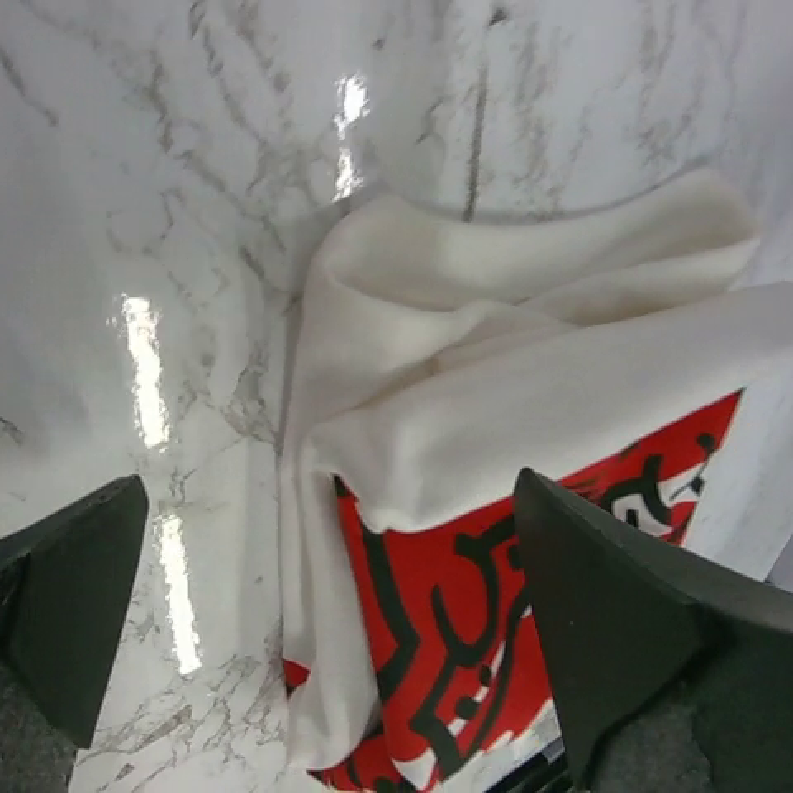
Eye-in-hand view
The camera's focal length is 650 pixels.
Looking down the gripper's axis, the fingertips are behind the white cloth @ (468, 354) by 2.0in.
The TCP must translate sideways to align with the white cloth, by 1.6in right.
